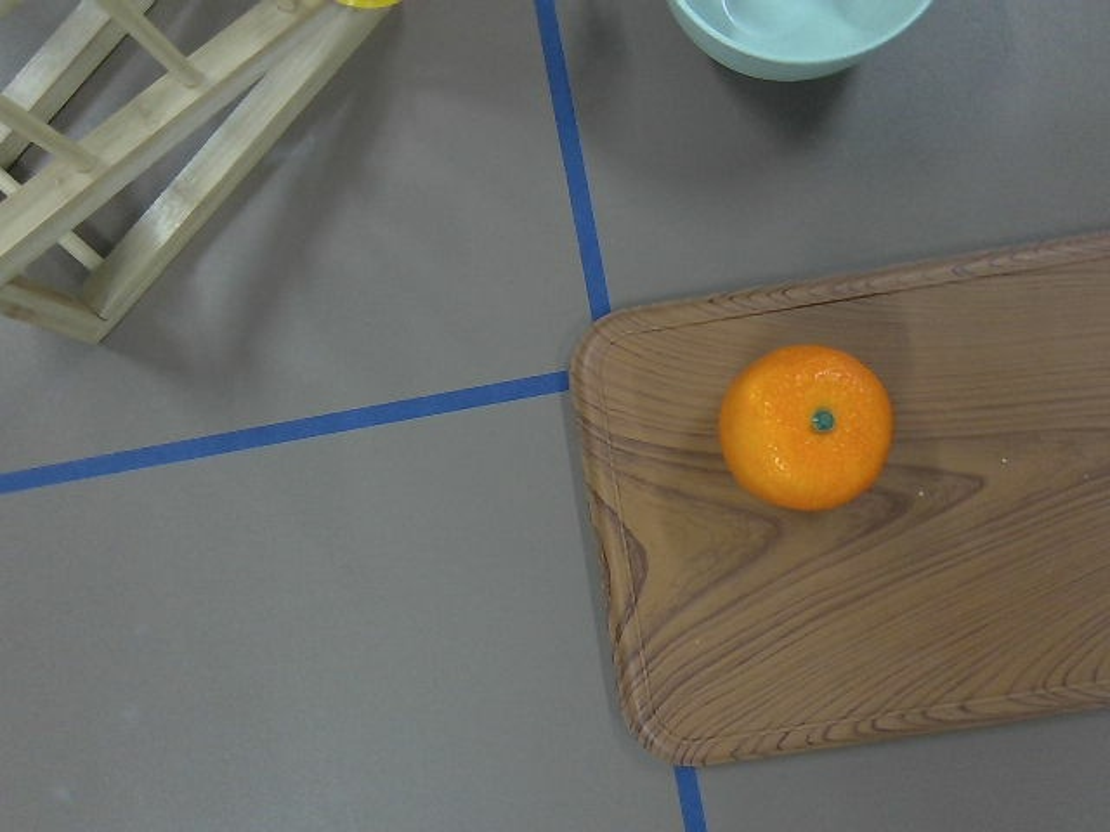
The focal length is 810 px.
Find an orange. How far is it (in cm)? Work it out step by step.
Location: (807, 416)
Opposite edges: (718, 428), (892, 428)
Apparent size = 892 − 718 = 174 px
Real size ≈ 7.0 cm
Distance from the camera = focal length × real size ÷ apparent size = 810 × 7.0 ÷ 174 = 32.6 cm
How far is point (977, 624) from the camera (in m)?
0.372
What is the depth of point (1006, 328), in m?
0.381
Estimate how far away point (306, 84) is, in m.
0.405
